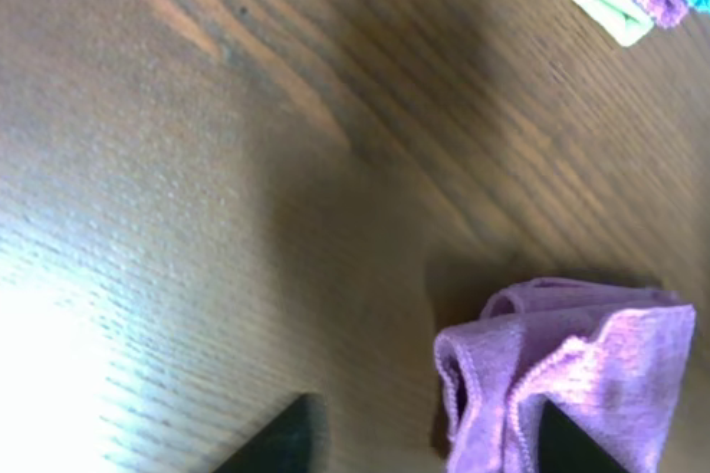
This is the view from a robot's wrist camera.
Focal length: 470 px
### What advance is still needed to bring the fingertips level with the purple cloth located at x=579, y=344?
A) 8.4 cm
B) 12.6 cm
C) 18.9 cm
A)

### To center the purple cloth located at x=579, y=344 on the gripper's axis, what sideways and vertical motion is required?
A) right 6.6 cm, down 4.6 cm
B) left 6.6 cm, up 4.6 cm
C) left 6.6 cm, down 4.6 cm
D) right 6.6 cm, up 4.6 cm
A)

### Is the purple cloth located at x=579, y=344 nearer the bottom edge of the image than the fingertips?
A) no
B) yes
A)

